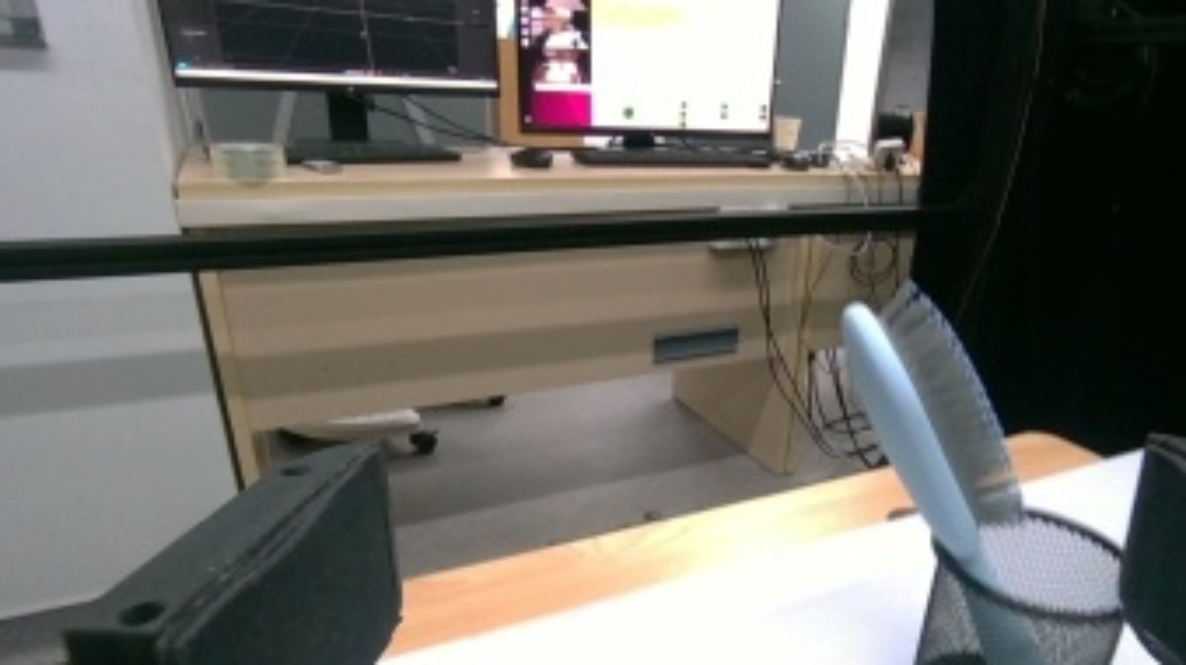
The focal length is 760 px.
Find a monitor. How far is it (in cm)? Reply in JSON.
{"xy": [645, 71], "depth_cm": 169.5}
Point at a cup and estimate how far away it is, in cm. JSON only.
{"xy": [1019, 631], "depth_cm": 31.0}
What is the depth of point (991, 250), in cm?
145.1
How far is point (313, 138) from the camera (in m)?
1.619
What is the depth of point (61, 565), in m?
1.225
